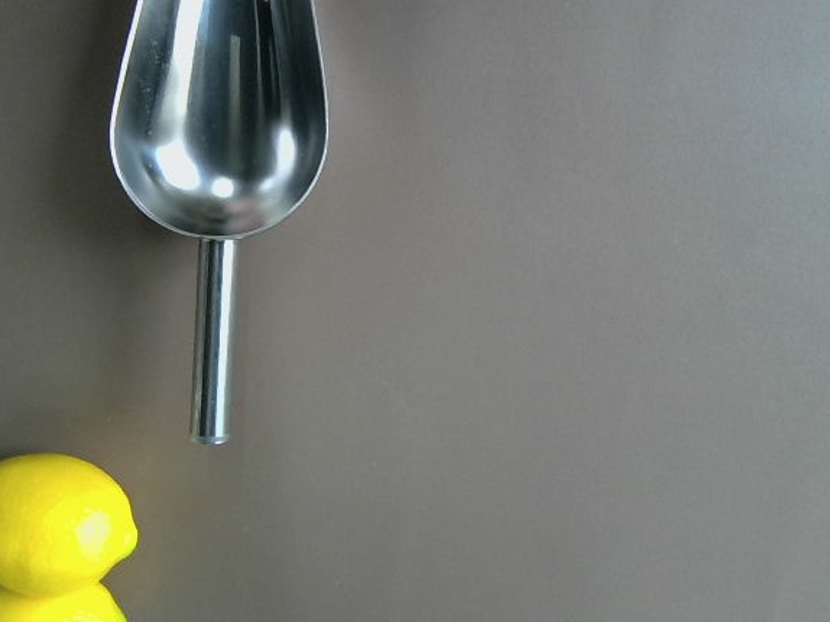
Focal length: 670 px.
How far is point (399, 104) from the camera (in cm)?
33.8
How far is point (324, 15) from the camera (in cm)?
33.1
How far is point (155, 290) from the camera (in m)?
0.353
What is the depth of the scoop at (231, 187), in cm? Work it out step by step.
Actual span ≈ 8.3 cm
Edges: (123, 187), (311, 187)
Span in the image = 311 - 123 = 188 px
Distance from the camera = focal length · actual span / span in the image = 670 · 8.3 / 188 = 29.6 cm
